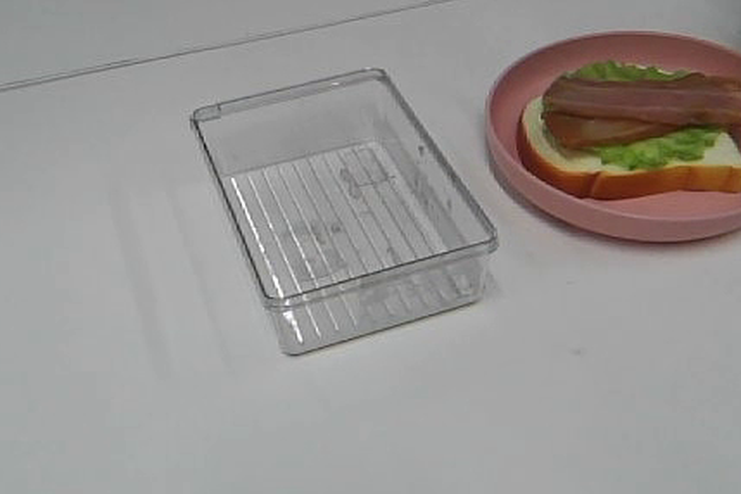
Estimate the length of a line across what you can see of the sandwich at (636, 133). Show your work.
True span: about 13.6 cm
Endpoints: (522, 122), (735, 143)
Apparent span = sqrt((735 - 522)^2 + (143 - 122)^2) = 214 px
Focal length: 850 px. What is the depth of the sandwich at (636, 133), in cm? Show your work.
Depth = focal length * true span / apparent span = 850 * 13.6 / 214 = 54.0 cm
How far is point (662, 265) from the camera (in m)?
0.52
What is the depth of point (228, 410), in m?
0.45
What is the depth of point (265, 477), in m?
0.42
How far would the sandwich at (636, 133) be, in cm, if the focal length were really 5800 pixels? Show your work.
Depth = focal length * true span / apparent span = 5800 * 13.6 / 214 = 368.6 cm
